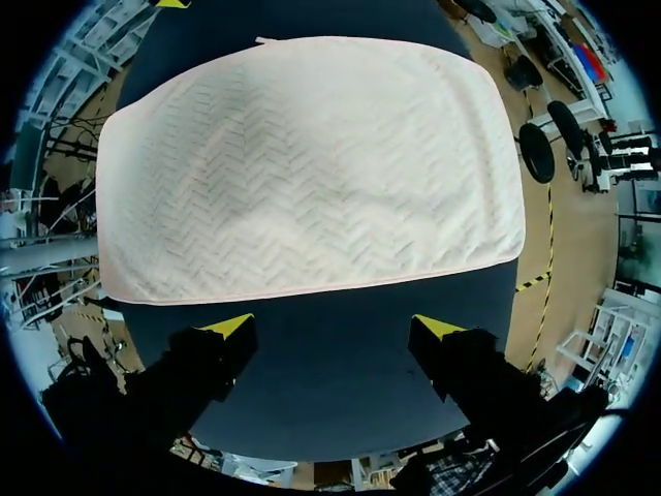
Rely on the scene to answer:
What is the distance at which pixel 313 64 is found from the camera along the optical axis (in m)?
0.21

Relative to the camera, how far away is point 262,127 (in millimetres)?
219

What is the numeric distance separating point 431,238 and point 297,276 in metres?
0.16

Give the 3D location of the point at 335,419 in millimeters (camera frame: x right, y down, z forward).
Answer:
(-1, 281, 268)

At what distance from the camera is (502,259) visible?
0.815 feet

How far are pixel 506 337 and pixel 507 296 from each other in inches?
3.44

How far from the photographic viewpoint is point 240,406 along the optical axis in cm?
26.1

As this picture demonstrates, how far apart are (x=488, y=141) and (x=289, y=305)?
0.35m

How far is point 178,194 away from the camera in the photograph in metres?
0.23

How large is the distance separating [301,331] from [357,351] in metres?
0.08

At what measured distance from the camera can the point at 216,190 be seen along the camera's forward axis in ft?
0.74

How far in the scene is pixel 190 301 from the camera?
0.23 m

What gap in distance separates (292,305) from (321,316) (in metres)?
0.04

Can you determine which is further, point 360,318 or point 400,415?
point 400,415

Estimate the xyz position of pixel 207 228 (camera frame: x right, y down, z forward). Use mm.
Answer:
(-155, -19, 231)

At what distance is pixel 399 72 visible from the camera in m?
0.21

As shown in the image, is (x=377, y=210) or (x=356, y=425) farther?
(x=356, y=425)

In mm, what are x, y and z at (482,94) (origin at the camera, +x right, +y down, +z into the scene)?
(225, -229, 214)

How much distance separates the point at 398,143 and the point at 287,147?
127 millimetres

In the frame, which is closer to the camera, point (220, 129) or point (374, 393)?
point (220, 129)

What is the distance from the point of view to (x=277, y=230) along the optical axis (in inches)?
9.13
